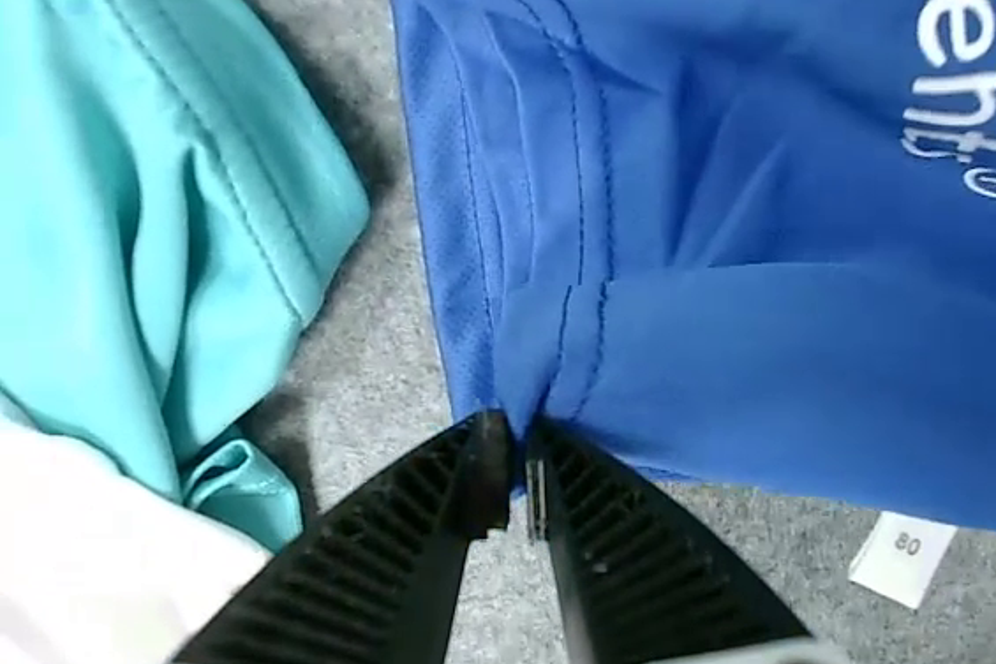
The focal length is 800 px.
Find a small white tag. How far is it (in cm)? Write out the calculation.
Pixel: (903, 555)
Endpoints: (868, 537), (936, 570)
Apparent span = sqrt((936 - 868)**2 + (570 - 537)**2) = 76 px
Physical span ~ 2.0 cm
Distance = focal length * physical span / apparent span = 800 * 2.0 / 76 = 21.1 cm
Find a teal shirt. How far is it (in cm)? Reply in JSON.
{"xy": [159, 192], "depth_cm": 15.5}
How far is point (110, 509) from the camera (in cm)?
18.5
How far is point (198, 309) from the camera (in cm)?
17.2
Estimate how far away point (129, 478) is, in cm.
18.3
